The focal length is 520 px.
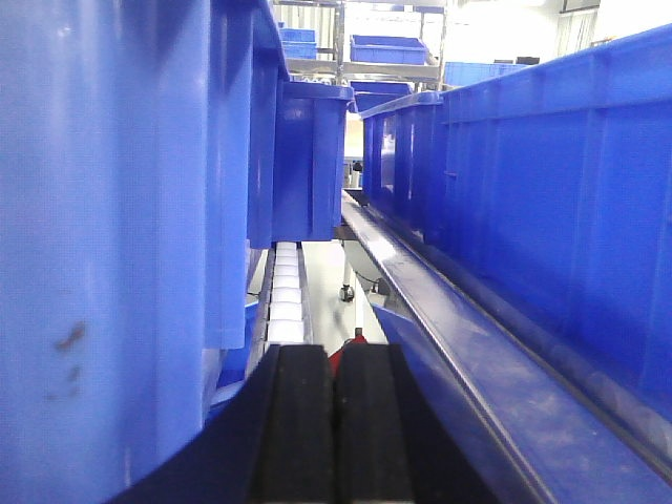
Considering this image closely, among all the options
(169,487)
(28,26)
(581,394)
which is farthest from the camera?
(581,394)

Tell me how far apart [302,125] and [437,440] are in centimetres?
51.9

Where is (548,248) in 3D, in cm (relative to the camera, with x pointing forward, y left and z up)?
(33.4, -14.5, -1.3)

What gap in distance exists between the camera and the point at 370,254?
548 mm

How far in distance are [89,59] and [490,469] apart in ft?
0.708

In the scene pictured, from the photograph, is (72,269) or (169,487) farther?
(72,269)

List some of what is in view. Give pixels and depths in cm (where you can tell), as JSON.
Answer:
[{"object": "large blue wall", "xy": [105, 209], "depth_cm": 14.6}, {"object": "sloping metal rail", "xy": [420, 294]}]

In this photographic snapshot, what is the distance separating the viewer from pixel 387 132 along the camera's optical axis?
80.0 centimetres

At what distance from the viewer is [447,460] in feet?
0.238

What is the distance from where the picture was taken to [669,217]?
214 millimetres

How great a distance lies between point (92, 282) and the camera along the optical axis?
0.142 meters

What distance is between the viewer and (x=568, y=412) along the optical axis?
24.7 centimetres

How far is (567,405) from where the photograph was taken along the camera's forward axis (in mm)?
252

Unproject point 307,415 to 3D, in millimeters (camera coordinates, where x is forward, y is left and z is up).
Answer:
(84, 3, -30)

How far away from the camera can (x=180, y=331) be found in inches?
7.34

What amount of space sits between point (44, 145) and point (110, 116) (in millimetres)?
27

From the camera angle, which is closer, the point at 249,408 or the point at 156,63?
the point at 249,408
